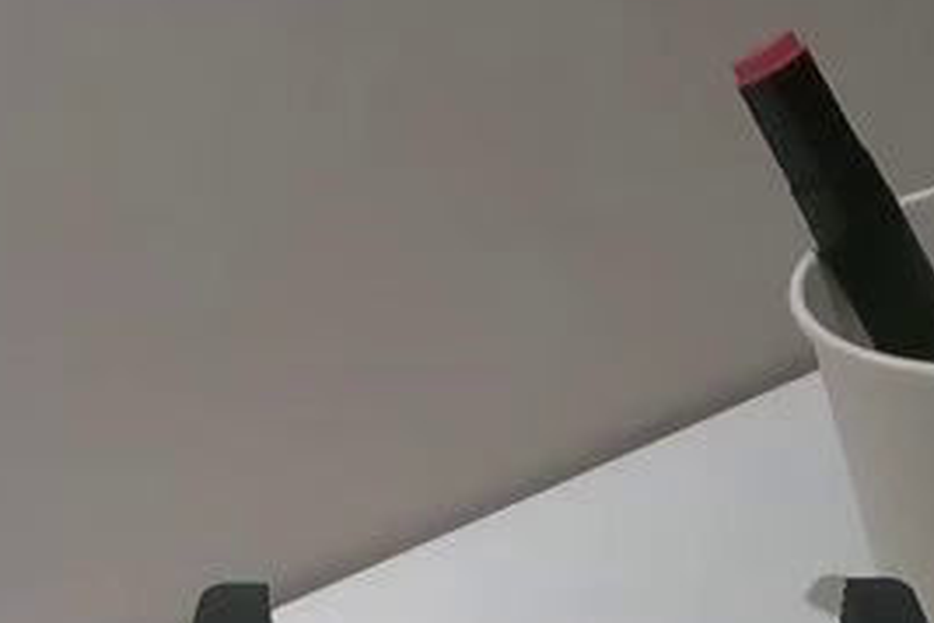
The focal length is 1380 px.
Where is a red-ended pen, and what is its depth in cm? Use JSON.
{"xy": [865, 239], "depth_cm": 27.1}
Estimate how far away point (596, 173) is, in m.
0.42
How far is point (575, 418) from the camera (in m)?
0.45
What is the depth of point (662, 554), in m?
0.40
